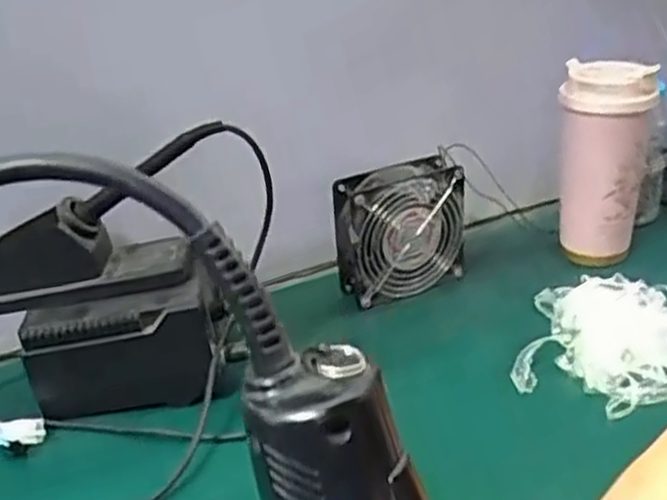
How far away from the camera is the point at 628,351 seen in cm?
61.6

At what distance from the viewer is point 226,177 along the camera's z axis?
0.631 m

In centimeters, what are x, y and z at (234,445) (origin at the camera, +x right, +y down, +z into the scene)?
(-7.1, 14.1, 55.7)

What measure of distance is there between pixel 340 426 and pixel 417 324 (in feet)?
1.705

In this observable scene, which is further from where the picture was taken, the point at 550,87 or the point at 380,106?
the point at 550,87

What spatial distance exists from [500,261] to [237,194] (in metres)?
0.294

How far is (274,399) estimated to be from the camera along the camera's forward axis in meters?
0.193

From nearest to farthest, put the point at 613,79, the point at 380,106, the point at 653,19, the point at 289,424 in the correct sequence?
the point at 289,424
the point at 613,79
the point at 380,106
the point at 653,19

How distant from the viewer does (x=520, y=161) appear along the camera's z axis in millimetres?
901

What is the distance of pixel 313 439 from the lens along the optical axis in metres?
0.188

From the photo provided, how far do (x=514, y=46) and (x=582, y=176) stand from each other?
6.69 inches

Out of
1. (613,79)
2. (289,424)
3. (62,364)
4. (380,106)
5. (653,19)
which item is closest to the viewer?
(289,424)

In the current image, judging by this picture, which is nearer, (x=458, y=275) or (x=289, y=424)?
(x=289, y=424)

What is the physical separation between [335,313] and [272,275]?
11.2cm

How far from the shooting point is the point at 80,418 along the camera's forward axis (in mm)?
611

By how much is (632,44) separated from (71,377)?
69.0 cm

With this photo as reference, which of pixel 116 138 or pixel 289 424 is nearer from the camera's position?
pixel 289 424

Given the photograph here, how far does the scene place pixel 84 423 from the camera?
0.607 m

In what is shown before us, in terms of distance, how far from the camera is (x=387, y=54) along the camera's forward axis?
2.391 feet

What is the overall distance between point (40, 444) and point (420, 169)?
0.405 metres

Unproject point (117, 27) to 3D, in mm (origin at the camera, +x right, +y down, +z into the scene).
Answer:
(-132, -136, 479)

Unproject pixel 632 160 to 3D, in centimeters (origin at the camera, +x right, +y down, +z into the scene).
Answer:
(27.4, -8.2, 70.9)

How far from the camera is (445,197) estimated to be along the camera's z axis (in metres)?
0.719
